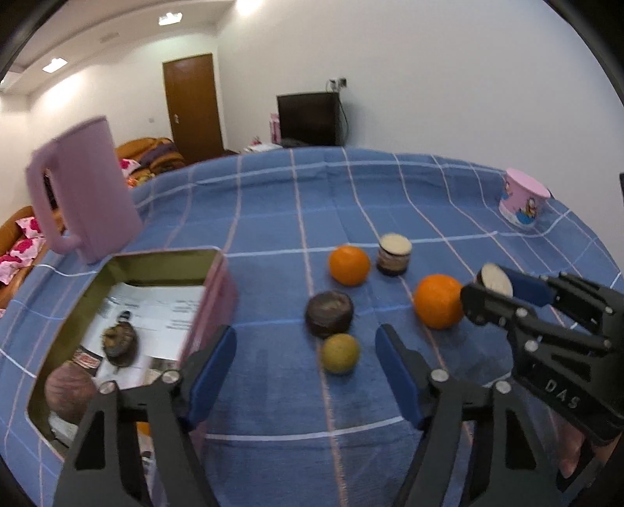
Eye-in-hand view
[request] The small green fruit at (339, 353): how wide? Use centimeters.
[reply] It's about 2.6 cm across.
